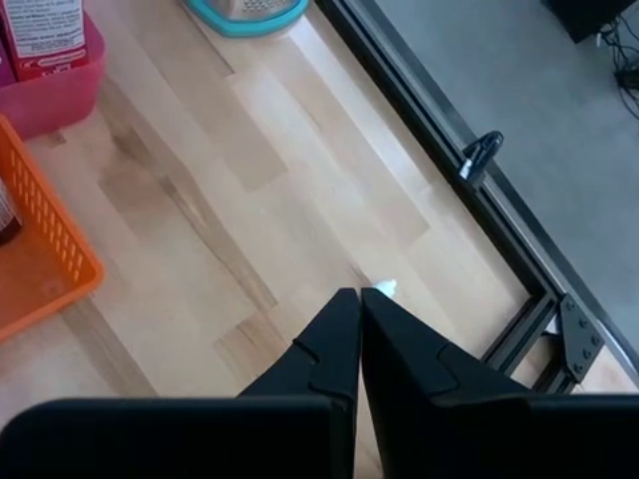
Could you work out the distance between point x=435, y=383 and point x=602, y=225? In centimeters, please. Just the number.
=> 224.1
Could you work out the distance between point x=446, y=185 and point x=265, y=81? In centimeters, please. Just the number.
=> 19.7
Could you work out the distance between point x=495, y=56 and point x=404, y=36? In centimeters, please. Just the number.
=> 50.9
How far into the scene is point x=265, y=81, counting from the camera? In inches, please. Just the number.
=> 15.0
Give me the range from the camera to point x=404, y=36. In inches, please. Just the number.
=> 70.8
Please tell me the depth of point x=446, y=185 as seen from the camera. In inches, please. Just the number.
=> 16.7
